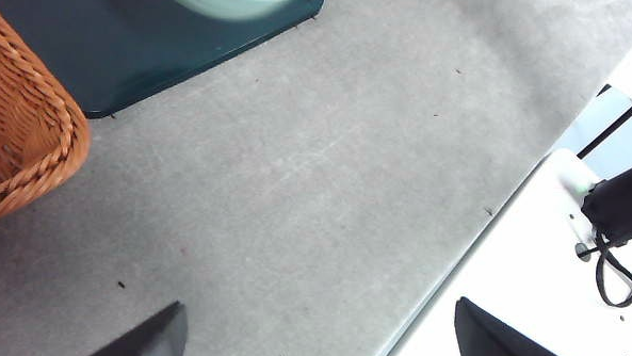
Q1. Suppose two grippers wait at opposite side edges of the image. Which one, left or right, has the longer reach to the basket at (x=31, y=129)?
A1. right

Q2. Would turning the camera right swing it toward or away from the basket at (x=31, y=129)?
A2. away from

